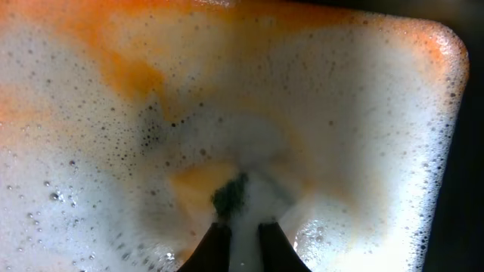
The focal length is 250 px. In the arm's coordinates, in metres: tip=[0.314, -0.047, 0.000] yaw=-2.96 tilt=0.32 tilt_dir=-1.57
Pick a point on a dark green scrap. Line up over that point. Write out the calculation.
Dark green scrap: at (228, 196)
Spot straight below the gripper: (241, 223)
Gap right in the image: about -0.005 m
Gap up in the image: about 0.013 m
Image right, in the arm's axes = (cos(yaw), sin(yaw)) = (cos(-2.96), sin(-2.96)) = (-0.984, -0.181)
Image up, in the arm's axes = (-sin(yaw), cos(yaw)) = (0.181, -0.984)
Move = gap right * image right + gap up * image up = -0.005 * (-0.984, -0.181) + 0.013 * (0.181, -0.984) = (0.007, -0.012) m
Target = tip + move = (0.314, -0.047) + (0.007, -0.012) = (0.321, -0.059) m
Length of the move = sqrt(0.007^2 + (-0.012)^2) = 0.014 m
Lined up before the move (within 0.02 m)? 0.014 < 0.02, so yes
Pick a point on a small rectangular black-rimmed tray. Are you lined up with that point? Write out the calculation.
Small rectangular black-rimmed tray: at (446, 91)
Spot straight below the gripper: (241, 223)
Gap right in the image: about 0.072 m
Gap up in the image: about 0.051 m
Image right, in the arm's axes = (cos(yaw), sin(yaw)) = (cos(-2.96), sin(-2.96)) = (-0.984, -0.181)
Image up, in the arm's axes = (-sin(yaw), cos(yaw)) = (0.181, -0.984)
Move = gap right * image right + gap up * image up = 0.072 * (-0.984, -0.181) + 0.051 * (0.181, -0.984) = (-0.062, -0.063) m
Target = tip + move = (0.314, -0.047) + (-0.062, -0.063) = (0.252, -0.110) m
Length of the move = sqrt((-0.062)^2 + (-0.063)^2) = 0.088 m
Lined up (within 0.02 m)? 0.088 >= 0.02, so no
